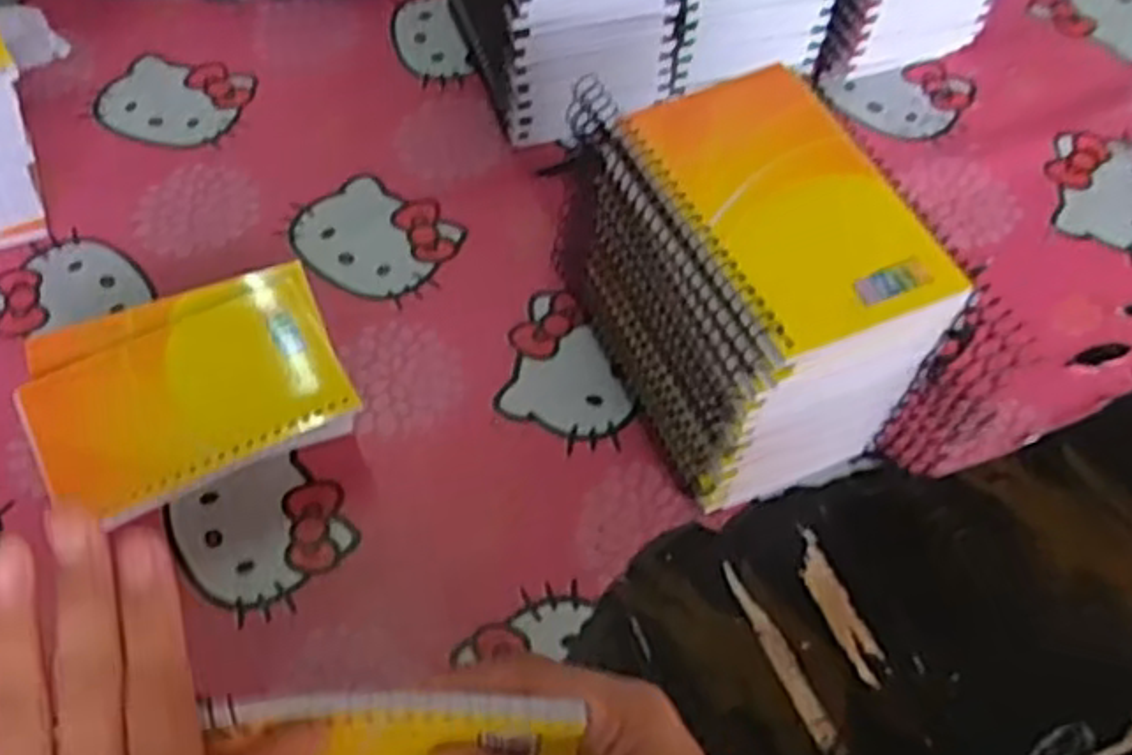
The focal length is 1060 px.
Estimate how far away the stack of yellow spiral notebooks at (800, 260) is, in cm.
46.4
